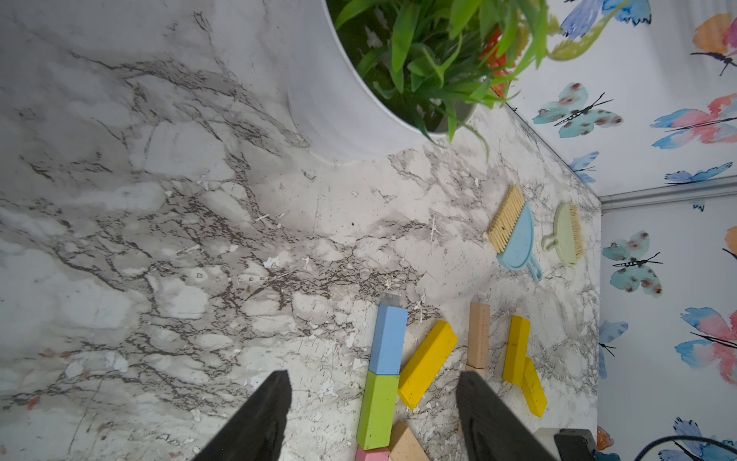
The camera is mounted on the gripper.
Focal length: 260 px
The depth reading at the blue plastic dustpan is 16 in.
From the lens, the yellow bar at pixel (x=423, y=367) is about 11 in away.
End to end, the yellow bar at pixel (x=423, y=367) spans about 4 in.
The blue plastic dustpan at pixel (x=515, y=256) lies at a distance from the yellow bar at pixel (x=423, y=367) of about 10 in.
